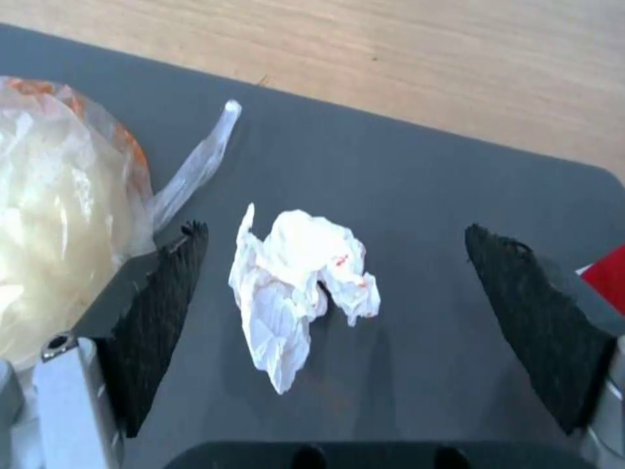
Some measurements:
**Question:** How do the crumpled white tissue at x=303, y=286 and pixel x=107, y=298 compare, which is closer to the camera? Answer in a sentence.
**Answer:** The nearer one is pixel x=107, y=298.

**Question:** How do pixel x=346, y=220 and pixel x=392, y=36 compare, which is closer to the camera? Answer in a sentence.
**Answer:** The nearer one is pixel x=346, y=220.

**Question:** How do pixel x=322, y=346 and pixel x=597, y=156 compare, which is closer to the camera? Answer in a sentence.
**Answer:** The nearer one is pixel x=322, y=346.

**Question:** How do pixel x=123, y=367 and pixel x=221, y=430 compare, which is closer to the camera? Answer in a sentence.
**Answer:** The nearer one is pixel x=123, y=367.

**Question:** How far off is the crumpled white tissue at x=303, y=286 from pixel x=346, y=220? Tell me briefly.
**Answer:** Just about 58mm.

